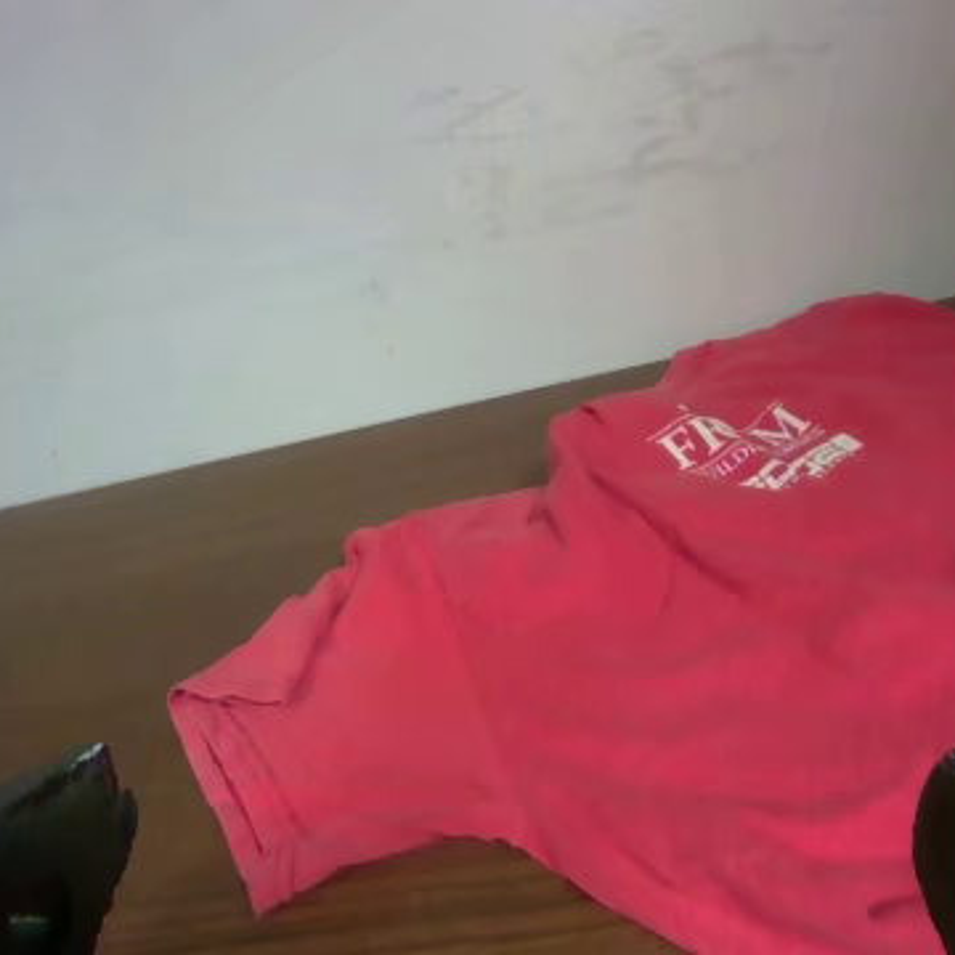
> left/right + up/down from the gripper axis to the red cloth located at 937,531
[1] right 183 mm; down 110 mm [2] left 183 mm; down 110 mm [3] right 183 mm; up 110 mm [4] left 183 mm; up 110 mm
[1]
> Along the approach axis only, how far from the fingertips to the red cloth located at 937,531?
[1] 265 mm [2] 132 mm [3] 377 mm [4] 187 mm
[1]
